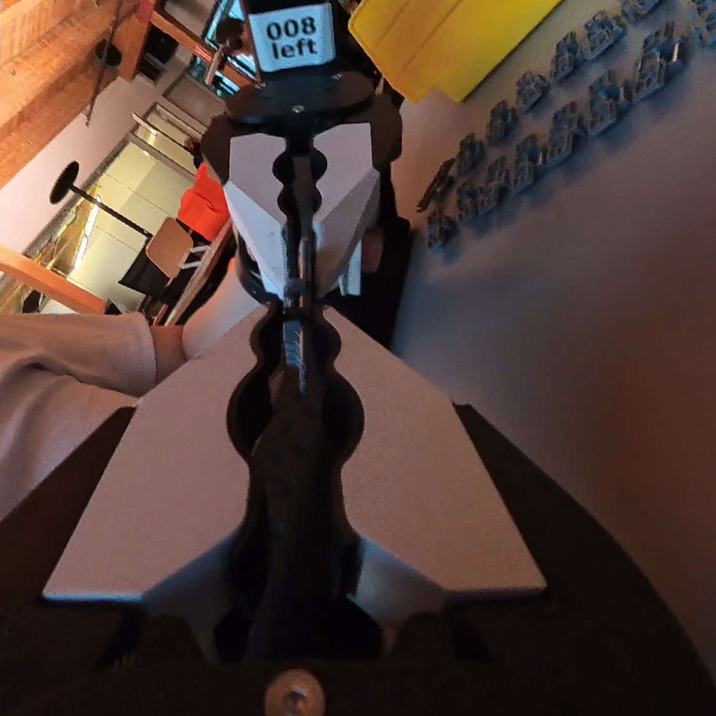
### I need to know if the surface at (640,129) is closer than 50 cm to the camera.
A) No
B) Yes
B) Yes

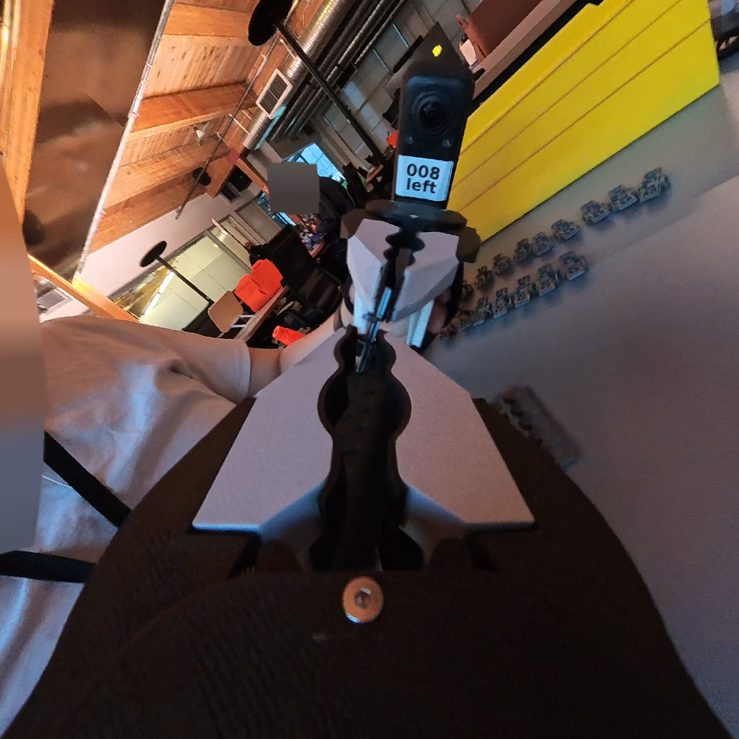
### I need to know if the surface at (58,321) is closer than 60 cm to the camera.
A) Yes
B) No
A) Yes

